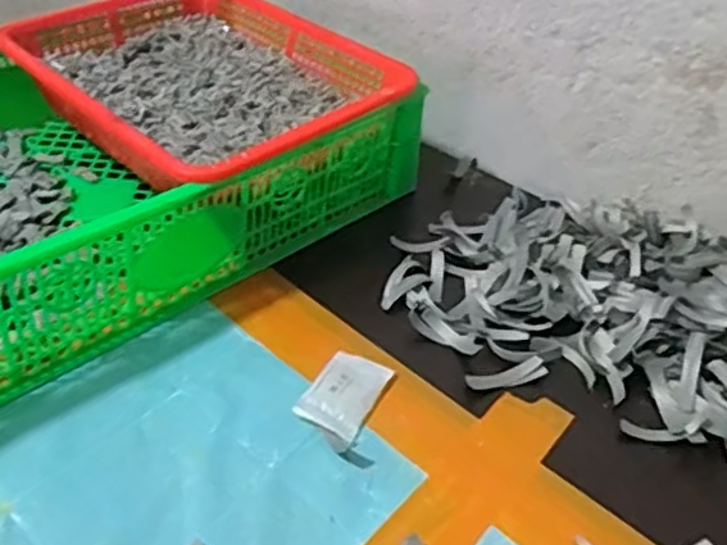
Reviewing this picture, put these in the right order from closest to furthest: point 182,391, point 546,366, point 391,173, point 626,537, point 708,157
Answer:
point 626,537
point 182,391
point 546,366
point 708,157
point 391,173

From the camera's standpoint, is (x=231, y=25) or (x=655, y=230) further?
(x=231, y=25)

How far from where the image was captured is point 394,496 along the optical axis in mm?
430

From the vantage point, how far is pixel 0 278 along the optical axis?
41.0cm

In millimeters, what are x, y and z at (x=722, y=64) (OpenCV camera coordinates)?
(255, -149, 542)

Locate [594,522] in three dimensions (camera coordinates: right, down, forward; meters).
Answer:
(0.124, 0.133, 0.431)

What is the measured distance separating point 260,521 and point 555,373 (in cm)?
21.6

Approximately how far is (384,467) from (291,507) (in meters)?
0.057

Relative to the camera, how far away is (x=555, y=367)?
51.7 cm

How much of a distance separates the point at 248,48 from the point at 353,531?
0.447m

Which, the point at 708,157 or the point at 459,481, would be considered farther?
the point at 708,157

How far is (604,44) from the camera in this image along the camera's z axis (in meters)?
0.590

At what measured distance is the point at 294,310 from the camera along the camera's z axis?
539mm

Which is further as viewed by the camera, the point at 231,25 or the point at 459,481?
the point at 231,25

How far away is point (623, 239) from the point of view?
56.3cm

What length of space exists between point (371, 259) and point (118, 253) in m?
0.192

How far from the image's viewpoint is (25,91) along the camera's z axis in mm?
644

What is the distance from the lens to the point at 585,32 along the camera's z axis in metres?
0.595

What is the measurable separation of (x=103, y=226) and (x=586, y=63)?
0.396 meters

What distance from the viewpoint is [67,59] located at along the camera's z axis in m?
0.654

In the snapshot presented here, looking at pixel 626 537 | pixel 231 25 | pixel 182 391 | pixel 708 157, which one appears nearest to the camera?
pixel 626 537

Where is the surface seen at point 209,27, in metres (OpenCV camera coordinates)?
(-0.148, -0.236, 0.714)

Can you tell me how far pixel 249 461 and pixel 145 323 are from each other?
134 mm
